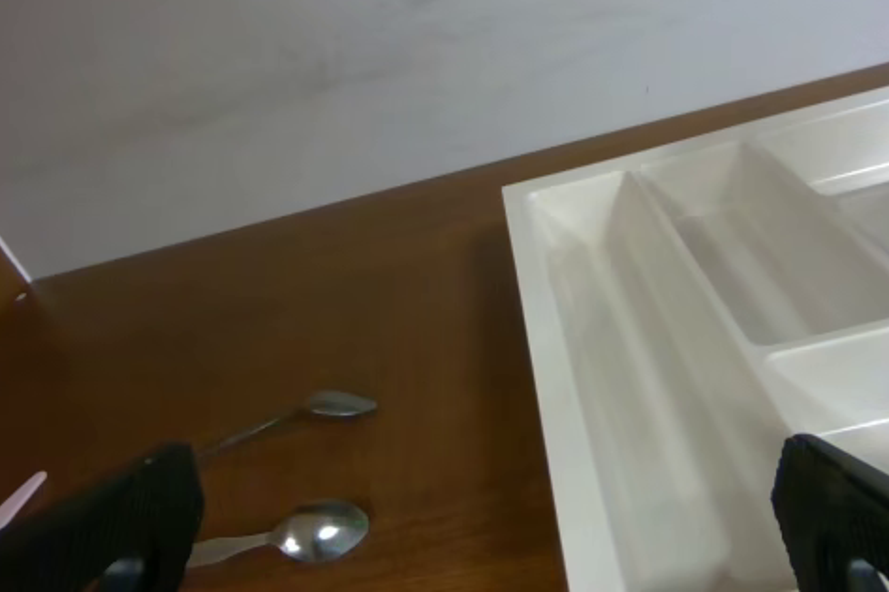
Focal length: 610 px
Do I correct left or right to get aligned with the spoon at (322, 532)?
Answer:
Should be left.
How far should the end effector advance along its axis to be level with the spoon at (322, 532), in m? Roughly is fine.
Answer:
I'd say 0.12 m.
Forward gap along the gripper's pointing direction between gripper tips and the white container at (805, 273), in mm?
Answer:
Looks like 243 mm.
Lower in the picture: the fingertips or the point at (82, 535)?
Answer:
In the picture, the point at (82, 535) appears lower than the fingertips.
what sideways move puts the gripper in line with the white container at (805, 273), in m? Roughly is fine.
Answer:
It's 0.18 m right.
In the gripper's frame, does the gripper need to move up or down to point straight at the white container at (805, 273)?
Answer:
You'd move down.
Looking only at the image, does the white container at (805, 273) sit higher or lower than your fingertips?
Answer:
In the image, the white container at (805, 273) appears higher than the fingertips.
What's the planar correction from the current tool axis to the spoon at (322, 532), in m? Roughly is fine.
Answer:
Shift 0.08 m left and 0.17 m down.
